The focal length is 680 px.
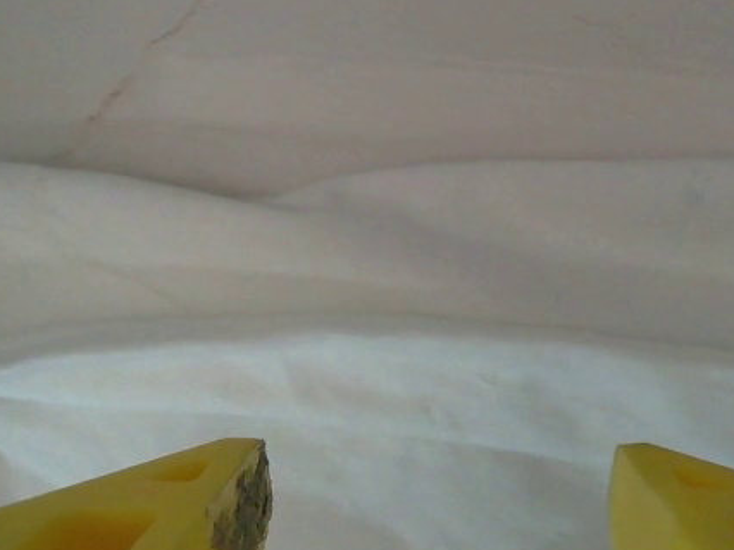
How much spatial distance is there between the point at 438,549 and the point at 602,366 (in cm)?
6.2

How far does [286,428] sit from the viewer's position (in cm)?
18.4

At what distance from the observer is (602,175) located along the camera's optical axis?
152 mm

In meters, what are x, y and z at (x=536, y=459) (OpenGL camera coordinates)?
(0.041, -0.044, -0.162)

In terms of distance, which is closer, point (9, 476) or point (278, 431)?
point (278, 431)

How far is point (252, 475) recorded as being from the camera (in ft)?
0.30

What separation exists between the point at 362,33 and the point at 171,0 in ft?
0.19

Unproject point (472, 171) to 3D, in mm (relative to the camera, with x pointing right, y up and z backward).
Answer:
(26, 25, -162)

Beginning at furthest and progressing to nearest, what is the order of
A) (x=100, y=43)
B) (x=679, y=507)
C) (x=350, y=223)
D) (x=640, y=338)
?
(x=100, y=43) → (x=350, y=223) → (x=640, y=338) → (x=679, y=507)

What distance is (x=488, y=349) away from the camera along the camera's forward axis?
6.45 inches

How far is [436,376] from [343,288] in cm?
3.2

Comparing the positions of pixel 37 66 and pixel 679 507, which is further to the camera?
pixel 37 66

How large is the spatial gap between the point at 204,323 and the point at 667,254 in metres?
0.12

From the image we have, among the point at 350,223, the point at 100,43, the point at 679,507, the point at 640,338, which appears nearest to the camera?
the point at 679,507

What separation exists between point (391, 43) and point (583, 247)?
69 millimetres

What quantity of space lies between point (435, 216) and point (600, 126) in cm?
4.5

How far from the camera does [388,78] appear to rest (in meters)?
0.17

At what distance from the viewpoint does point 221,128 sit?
0.18 metres

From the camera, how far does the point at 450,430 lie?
169mm

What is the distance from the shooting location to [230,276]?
18.7cm

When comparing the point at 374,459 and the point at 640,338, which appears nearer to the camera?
the point at 640,338

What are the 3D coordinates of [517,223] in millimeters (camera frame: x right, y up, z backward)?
(36, 12, -159)

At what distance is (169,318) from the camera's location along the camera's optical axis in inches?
7.65
